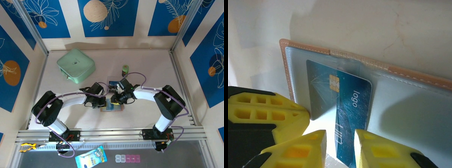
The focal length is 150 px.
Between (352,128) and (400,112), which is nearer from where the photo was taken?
(400,112)

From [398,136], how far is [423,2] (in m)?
0.073

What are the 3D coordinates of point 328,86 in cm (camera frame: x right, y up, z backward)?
(-0.9, -0.2, -11.1)

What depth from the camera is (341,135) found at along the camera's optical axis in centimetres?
11.9

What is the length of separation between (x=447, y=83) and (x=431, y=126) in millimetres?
25

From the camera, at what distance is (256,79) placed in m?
0.231

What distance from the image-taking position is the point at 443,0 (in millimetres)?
57

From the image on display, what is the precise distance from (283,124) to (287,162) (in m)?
0.056

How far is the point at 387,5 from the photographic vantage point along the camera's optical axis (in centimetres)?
7.1

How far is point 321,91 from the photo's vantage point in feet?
0.390

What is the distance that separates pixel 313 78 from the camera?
0.396 feet

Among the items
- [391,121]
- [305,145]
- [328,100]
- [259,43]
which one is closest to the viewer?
[305,145]

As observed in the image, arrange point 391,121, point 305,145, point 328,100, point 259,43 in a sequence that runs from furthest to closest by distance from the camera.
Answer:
point 259,43
point 328,100
point 391,121
point 305,145

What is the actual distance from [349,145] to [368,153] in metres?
0.056

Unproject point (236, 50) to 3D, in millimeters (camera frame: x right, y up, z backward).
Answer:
(-176, 56, -247)

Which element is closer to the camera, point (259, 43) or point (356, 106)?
point (356, 106)

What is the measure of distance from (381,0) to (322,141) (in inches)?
3.01

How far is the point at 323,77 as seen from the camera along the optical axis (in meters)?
0.112

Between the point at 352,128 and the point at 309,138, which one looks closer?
the point at 309,138

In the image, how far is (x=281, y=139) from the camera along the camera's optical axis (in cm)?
10.7

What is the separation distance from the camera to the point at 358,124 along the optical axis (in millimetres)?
104

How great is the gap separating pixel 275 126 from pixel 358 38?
83mm

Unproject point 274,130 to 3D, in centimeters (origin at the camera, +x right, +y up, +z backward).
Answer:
(-4.5, -3.2, -10.2)
